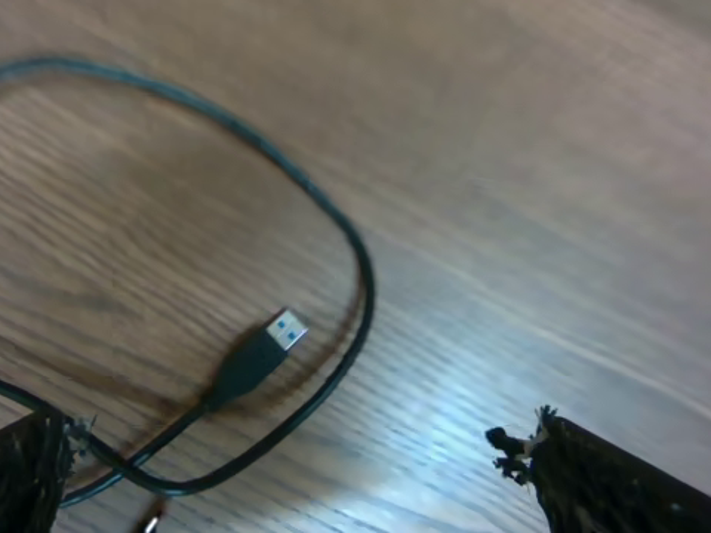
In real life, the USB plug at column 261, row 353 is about 0.05 m long.
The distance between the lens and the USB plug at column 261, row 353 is 0.20 m.
